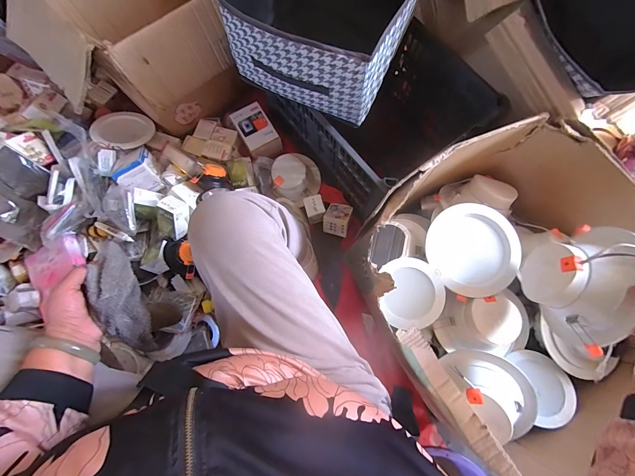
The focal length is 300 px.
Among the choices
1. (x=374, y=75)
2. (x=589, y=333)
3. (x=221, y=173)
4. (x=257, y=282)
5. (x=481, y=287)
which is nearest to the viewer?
(x=257, y=282)

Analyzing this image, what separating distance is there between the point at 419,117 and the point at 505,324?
1.986 feet

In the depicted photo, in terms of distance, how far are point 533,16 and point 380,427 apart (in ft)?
2.12

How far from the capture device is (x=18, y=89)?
35.65 inches

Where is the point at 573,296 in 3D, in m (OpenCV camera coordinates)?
(0.367, 0.083, 0.424)

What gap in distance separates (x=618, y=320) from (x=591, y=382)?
25.9 cm

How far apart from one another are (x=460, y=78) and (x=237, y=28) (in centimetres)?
53.0

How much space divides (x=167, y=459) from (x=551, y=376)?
70.7 centimetres

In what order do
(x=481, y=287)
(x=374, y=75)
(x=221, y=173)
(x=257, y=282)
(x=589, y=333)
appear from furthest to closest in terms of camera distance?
(x=221, y=173)
(x=481, y=287)
(x=374, y=75)
(x=589, y=333)
(x=257, y=282)

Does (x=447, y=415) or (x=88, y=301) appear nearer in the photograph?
(x=88, y=301)

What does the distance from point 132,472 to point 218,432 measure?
0.183ft

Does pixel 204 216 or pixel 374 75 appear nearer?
pixel 204 216

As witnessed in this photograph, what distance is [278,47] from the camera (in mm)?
489

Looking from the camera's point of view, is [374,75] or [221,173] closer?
[374,75]

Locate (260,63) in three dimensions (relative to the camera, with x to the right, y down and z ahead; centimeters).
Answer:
(-10.7, -32.7, 55.7)

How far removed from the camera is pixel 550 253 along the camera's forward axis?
464mm

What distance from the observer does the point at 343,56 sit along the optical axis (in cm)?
46.0

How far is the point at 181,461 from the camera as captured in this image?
0.20m

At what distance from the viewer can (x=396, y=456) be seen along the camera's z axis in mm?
219

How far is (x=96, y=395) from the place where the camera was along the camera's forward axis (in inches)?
15.55

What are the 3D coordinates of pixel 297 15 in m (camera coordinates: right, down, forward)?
(-0.052, -0.574, 0.768)

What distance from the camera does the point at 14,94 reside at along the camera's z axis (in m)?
0.90

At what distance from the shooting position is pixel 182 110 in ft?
2.62
